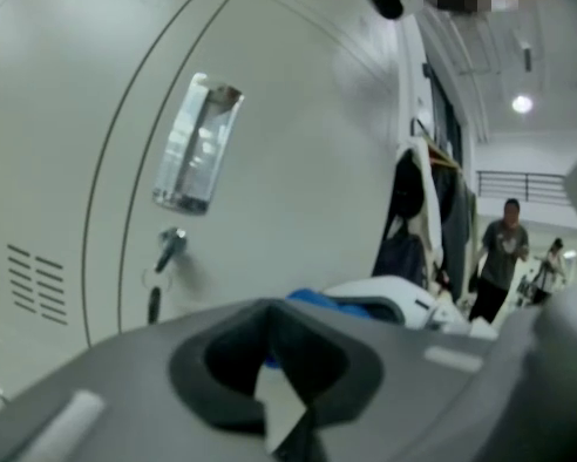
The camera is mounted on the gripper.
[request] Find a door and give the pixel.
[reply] 290,89
